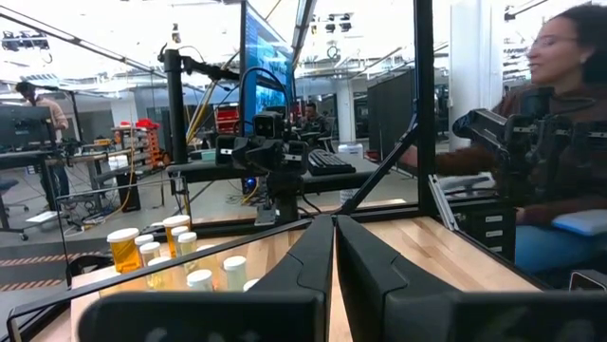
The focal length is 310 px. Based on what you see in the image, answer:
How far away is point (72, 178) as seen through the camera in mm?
3488

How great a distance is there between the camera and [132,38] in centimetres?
380.4

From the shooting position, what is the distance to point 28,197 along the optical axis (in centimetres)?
345.9

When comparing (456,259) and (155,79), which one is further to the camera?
(155,79)

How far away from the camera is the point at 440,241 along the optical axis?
1.627 ft

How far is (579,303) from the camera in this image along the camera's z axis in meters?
0.035

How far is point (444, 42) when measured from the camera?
371.4 cm

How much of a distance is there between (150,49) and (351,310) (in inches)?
180.57

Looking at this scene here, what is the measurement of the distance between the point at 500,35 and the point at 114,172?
4.585 metres

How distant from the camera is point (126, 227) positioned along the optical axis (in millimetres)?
2731

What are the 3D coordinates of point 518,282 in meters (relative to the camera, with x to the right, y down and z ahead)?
(0.266, 0.136, 0.381)

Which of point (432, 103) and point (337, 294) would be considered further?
point (432, 103)

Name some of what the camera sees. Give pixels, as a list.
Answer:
- person (571, 84)

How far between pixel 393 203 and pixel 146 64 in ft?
13.811

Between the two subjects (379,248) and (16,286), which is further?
(16,286)

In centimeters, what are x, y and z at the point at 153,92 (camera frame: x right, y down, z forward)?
(-197.6, -104.6, 394.0)

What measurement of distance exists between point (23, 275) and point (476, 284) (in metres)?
2.821

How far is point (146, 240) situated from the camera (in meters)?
0.491
